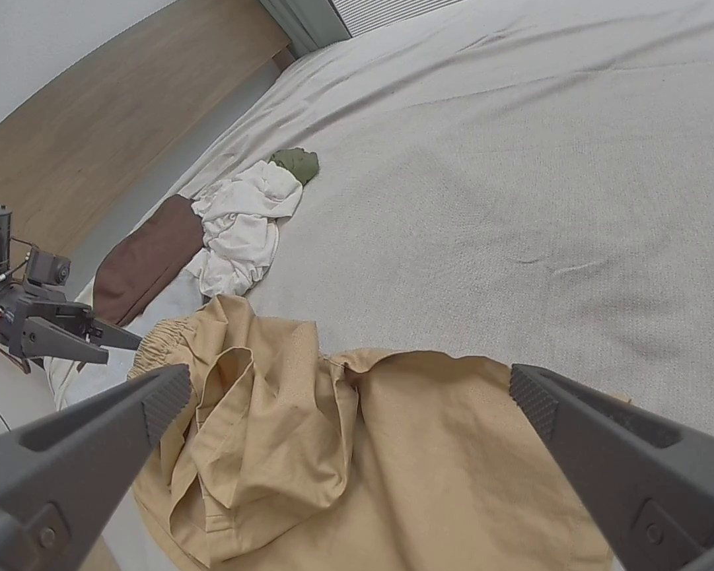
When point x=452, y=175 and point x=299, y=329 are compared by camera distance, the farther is point x=452, y=175.
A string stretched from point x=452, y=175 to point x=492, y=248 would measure 122 mm.
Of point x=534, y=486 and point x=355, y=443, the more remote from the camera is point x=355, y=443.
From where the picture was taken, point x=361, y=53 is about 865 mm away.
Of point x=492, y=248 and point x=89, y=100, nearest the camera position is point x=492, y=248.
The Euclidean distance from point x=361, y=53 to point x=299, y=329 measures 918 mm.
